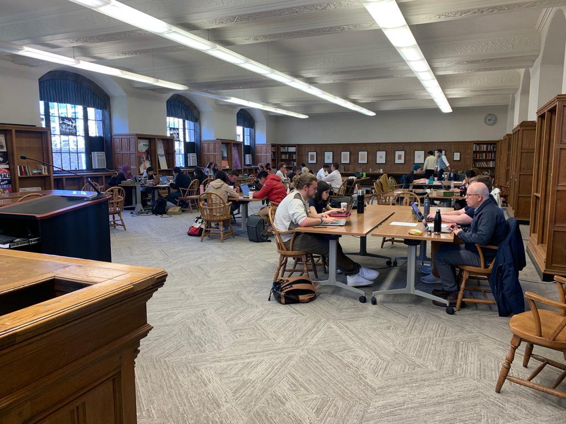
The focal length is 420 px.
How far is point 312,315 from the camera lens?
3.66 meters

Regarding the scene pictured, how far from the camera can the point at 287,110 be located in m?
16.6

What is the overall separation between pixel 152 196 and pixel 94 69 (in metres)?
4.30

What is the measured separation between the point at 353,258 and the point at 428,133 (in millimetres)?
13388

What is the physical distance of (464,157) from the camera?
55.0 feet

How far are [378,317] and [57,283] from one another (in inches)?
111

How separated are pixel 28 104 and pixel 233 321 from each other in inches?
313

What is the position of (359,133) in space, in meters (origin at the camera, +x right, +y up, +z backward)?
(3.39, 3.49, -18.45)

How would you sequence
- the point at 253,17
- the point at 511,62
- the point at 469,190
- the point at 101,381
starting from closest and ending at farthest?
1. the point at 101,381
2. the point at 469,190
3. the point at 253,17
4. the point at 511,62

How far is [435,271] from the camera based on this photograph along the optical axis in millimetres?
4543

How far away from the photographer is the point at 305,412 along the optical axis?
2.29 metres

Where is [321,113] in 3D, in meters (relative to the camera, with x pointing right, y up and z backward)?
(1.70, 4.31, -18.20)

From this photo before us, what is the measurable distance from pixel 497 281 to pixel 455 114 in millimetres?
15132

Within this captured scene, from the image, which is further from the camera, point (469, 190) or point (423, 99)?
point (423, 99)

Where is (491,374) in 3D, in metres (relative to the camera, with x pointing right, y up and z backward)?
(1.33, -1.04, -2.66)

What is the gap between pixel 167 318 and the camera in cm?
362

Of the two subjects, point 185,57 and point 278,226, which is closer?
point 278,226

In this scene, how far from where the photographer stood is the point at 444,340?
3.16m

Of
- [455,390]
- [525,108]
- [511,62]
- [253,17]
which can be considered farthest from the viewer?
[525,108]

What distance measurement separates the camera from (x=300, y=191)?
14.2ft

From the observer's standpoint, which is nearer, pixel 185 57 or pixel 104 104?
pixel 185 57

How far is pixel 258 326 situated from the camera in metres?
3.43

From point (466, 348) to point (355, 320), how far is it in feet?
2.90
